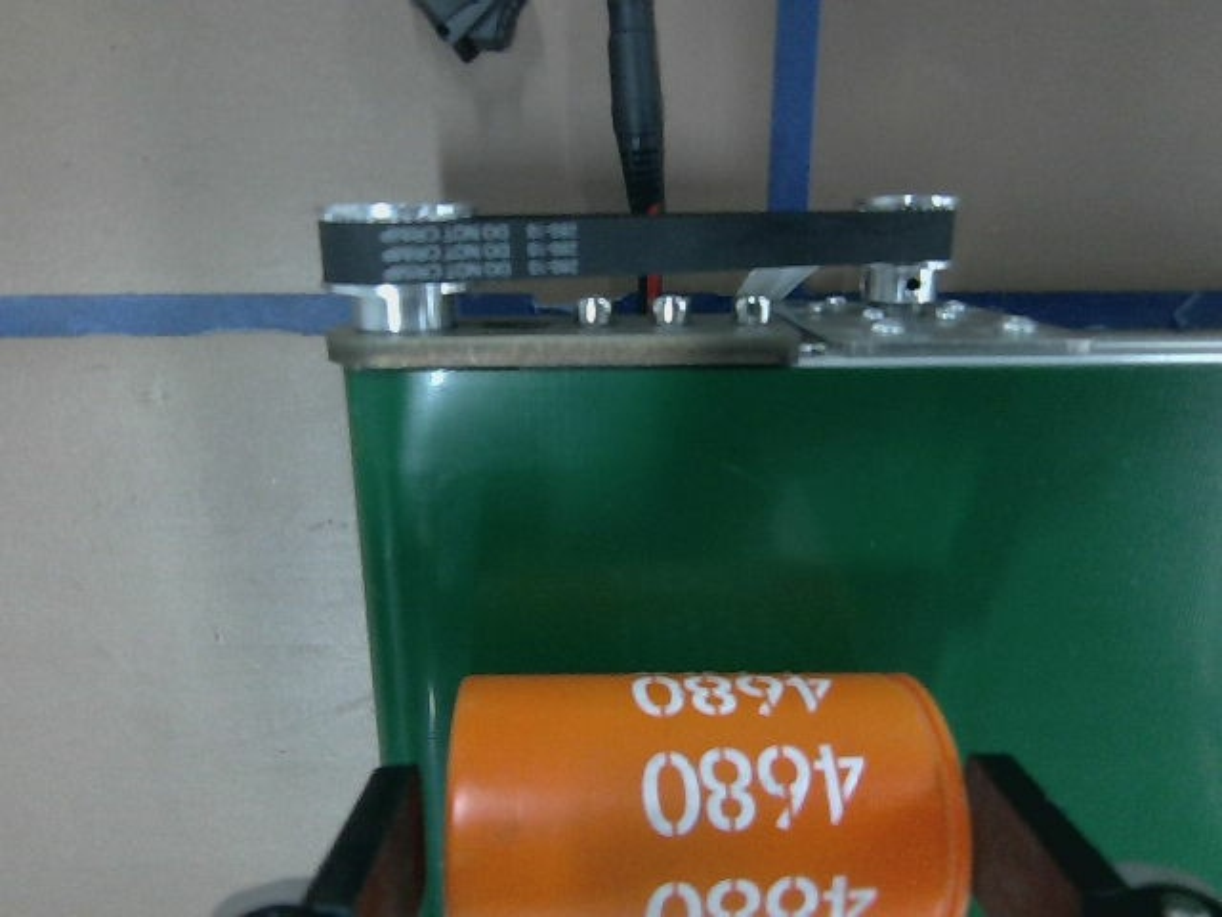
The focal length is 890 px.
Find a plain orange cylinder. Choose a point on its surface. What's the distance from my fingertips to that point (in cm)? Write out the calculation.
Where the fingertips would meet: at (685, 779), depth ~ 16.0 cm
Plain orange cylinder: at (701, 793), depth ~ 13.5 cm
Ahead = object depth - fingertip depth = 13.5 - 16.0 = -2.5 cm
Right of the fingertips ~ 0.1 cm
Down from the fingertips ~ -0.7 cm
Distance = sqrt(ahead**2 + right**2 + down**2) = sqrt((-2.5)**2 + 0.1**2 + (-0.7)**2) = 2.6 cm
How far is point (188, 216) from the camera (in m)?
0.21
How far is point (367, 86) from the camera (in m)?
0.20
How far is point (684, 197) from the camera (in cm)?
21.2
